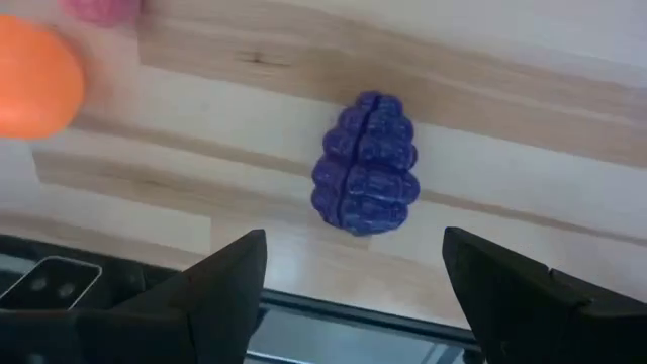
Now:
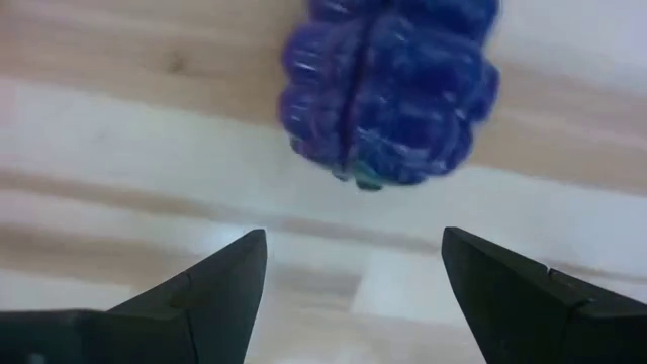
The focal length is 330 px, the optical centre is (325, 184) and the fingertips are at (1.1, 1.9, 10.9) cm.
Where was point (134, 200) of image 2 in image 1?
[227, 152]
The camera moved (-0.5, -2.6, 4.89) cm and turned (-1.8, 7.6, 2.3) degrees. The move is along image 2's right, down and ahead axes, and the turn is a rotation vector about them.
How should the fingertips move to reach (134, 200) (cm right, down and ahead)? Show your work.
Same point in image 1: (227, 152)
Lens distortion: small
Corrected for the turn = (227, 152) rotated by (1.8, -7.6, -2.3) degrees = (175, 145)
Disparity in y = 145 − 200 = -55 px
Pixels from centre = 145 − 184 = -39 px
Depth = (focal length × move down − pixels from centre × move ahead) / disparity = (330 × (-2.6) − (-39) × 4.89) / (-55) = (-858 − (-190.71)) / (-55) = -667.29 / (-55) = 12.1 cm
Right of the camera = (x − centre x) × depth / focal length = (134 − 325) × 12.1 / 330 = -7.0 cm
Down from the camera = (y − centre y) × depth / focal length = (200 − 184) × 12.1 / 330 = 0.6 cm
From the fingertips = (right, down, depth) − fingertips = (-7.0, 0.6, 12.1) − (1.1, 1.9, 10.9) = (-8.1, -1.3, 1.2) cm
Would the fingertips close on that exact spot? no
